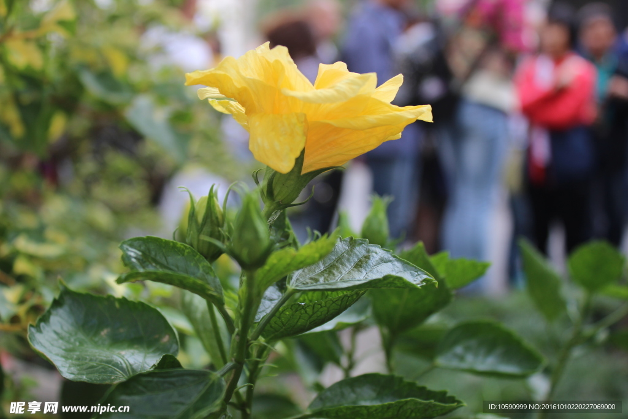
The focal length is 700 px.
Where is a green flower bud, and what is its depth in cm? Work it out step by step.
Location: (251, 235)
Opposite edges: (250, 193), (251, 268)
Size in the image = sqrt((251 - 250)^2 + (268 - 193)^2) = 75 px
True size ≈ 2.9 cm
Depth = focal length * true size / size in the image = 700 * 2.9 / 75 = 27.1 cm
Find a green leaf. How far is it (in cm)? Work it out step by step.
Location: (101, 337)
Opposite edges: (28, 332), (176, 342)
Size in the image = sqrt((176 - 28)^2 + (342 - 332)^2) = 148 px
True size ≈ 7.0 cm
Depth = focal length * true size / size in the image = 700 * 7.0 / 148 = 33.1 cm
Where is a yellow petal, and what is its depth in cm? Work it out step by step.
Location: (341, 144)
Opposite edges: (305, 153), (411, 123)
Size in the image = sqrt((411 - 305)^2 + (153 - 123)^2) = 110 px
True size ≈ 4.9 cm
Depth = focal length * true size / size in the image = 700 * 4.9 / 110 = 31.2 cm
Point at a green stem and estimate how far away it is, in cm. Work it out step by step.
Location: (242, 335)
Opposite edges: (230, 400), (254, 270)
Size in the image = sqrt((254 - 230)^2 + (400 - 270)^2) = 132 px
True size ≈ 5.5 cm
Depth = focal length * true size / size in the image = 700 * 5.5 / 132 = 29.2 cm
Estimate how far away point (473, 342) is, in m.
0.425
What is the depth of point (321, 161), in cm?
31.6
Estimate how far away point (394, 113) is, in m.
0.293
